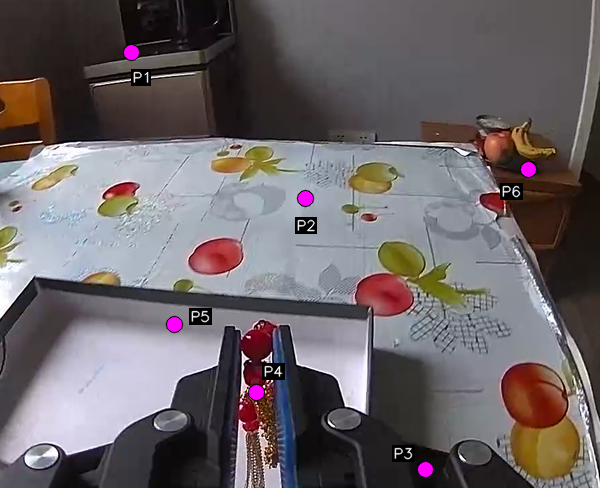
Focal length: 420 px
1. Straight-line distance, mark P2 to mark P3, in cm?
about 43.0 cm
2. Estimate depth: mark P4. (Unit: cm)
about 12.6 cm
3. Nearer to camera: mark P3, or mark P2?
mark P3
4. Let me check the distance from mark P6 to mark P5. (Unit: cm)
about 113.0 cm
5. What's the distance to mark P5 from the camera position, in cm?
about 31.9 cm
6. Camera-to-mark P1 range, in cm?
about 118.3 cm
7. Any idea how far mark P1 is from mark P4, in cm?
about 136.3 cm
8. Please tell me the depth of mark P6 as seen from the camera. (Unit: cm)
about 108.7 cm
